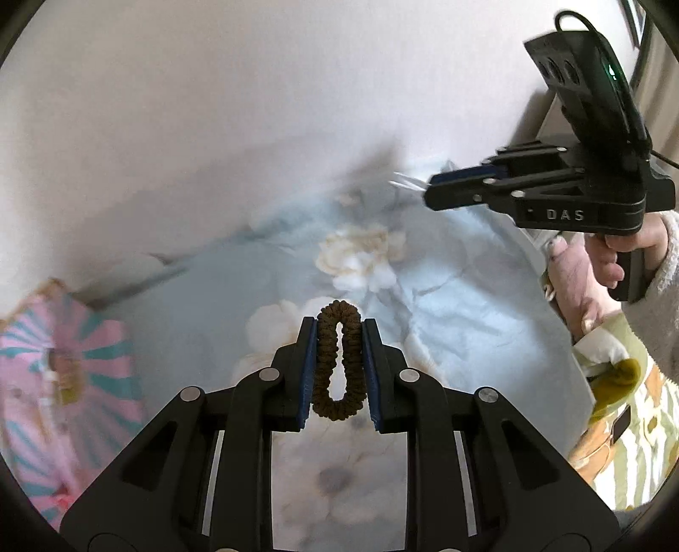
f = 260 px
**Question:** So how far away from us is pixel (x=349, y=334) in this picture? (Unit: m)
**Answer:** 0.115

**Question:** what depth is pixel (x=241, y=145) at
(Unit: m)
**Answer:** 0.236

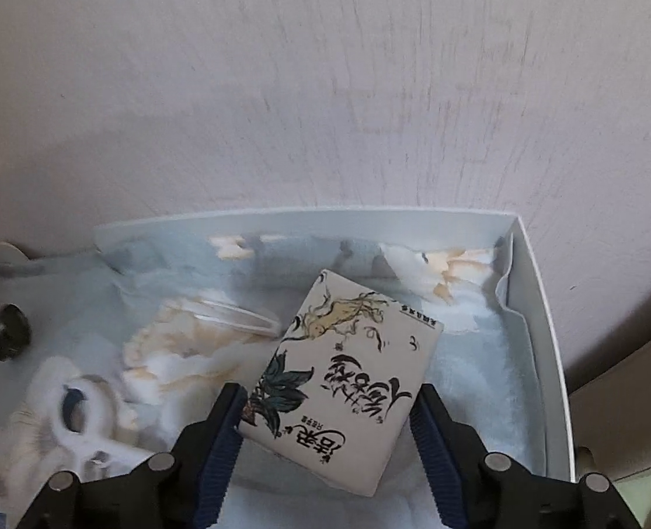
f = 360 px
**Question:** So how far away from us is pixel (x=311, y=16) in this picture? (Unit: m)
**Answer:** 0.104

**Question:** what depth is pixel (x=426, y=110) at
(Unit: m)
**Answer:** 0.133

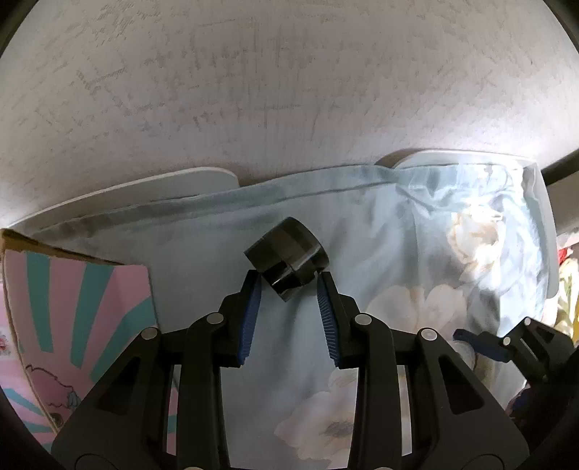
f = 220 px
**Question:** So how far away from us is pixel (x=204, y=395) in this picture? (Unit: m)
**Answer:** 0.048

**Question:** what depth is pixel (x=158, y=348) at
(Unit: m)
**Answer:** 0.066

